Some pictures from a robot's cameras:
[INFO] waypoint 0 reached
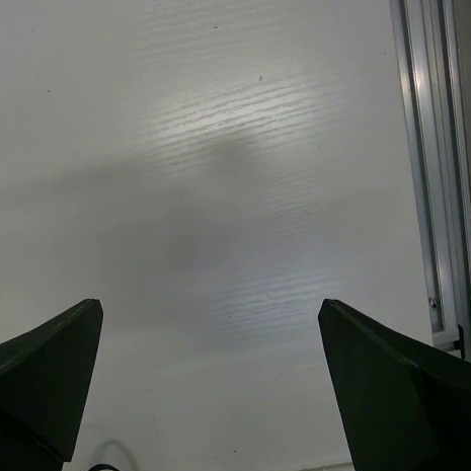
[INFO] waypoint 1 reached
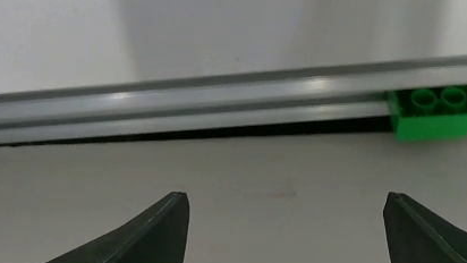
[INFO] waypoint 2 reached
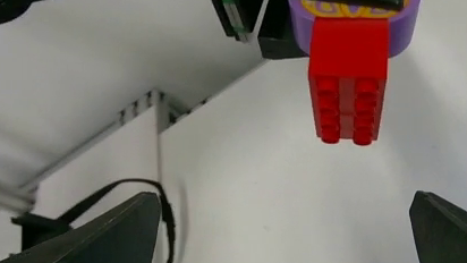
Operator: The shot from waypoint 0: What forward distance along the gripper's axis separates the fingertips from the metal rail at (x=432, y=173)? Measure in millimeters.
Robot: 126 mm
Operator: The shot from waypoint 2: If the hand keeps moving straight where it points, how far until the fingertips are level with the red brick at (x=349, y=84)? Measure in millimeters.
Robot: 54 mm
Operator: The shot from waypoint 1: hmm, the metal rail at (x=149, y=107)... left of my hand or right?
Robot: Left
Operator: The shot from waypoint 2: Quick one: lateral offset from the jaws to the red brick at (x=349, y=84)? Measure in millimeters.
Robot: 26 mm right
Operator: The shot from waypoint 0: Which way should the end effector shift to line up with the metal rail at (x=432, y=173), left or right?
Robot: Right
